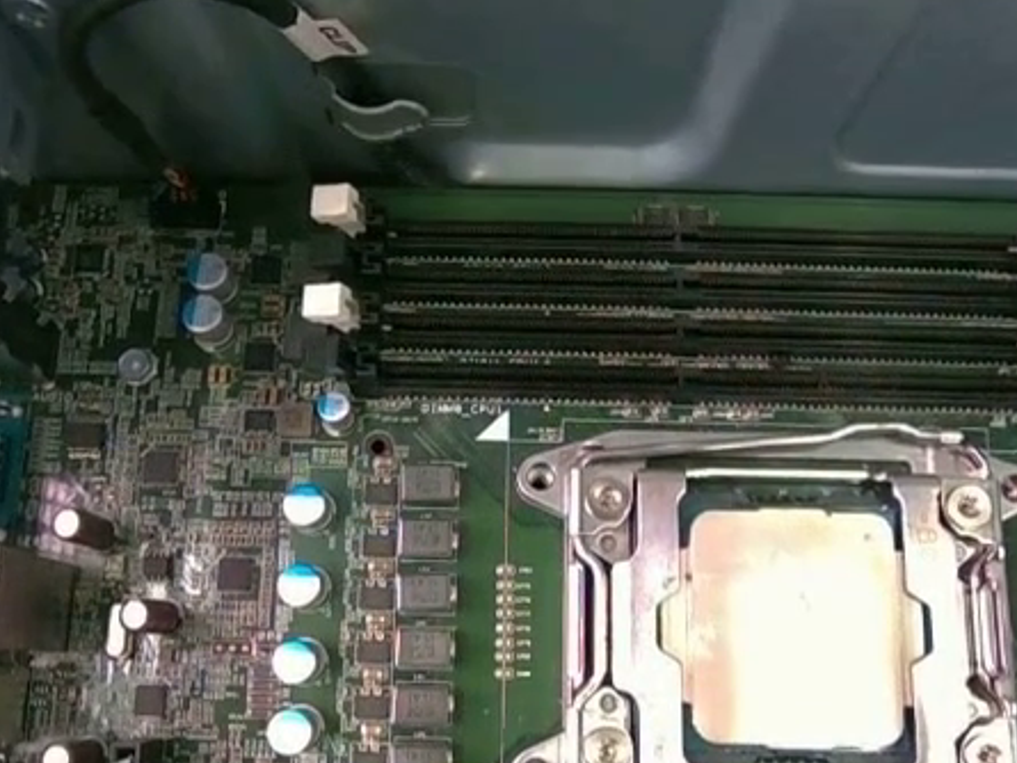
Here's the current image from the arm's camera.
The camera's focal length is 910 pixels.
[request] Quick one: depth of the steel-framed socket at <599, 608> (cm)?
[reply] Around 17.1 centimetres.
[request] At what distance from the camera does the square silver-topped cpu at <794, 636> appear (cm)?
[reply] Close to 16.7 centimetres.
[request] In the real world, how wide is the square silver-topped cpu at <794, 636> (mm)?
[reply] About 46 millimetres.
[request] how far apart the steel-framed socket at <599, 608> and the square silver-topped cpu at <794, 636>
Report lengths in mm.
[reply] 36 millimetres
